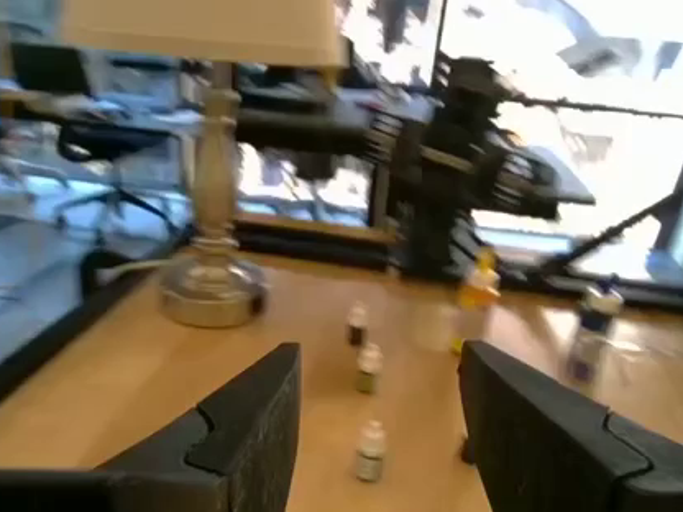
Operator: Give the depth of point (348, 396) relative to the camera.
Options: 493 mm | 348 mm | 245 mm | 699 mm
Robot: 493 mm
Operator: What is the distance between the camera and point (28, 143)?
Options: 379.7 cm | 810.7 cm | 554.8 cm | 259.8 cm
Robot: 379.7 cm
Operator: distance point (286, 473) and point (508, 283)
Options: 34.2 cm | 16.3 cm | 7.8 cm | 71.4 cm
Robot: 71.4 cm
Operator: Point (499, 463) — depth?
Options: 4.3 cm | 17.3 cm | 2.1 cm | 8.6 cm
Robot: 8.6 cm
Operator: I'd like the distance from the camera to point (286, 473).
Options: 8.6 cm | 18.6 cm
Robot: 8.6 cm
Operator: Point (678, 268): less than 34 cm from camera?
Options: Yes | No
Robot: No
